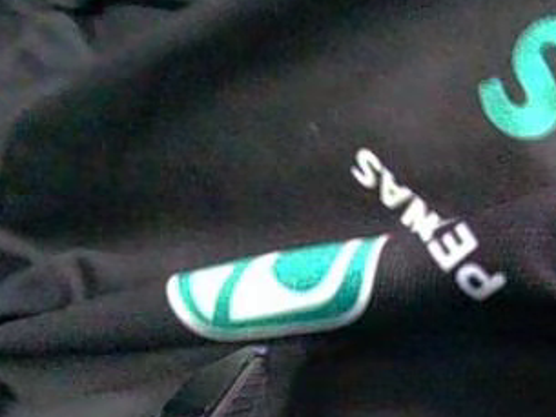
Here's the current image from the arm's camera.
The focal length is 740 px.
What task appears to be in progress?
Handling a dark garment
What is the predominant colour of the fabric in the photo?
The fabric is predominantly black.
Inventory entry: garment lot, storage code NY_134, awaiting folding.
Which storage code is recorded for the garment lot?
NY_134
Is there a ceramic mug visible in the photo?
No, there is not.
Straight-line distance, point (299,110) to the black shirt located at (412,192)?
2.7 cm.
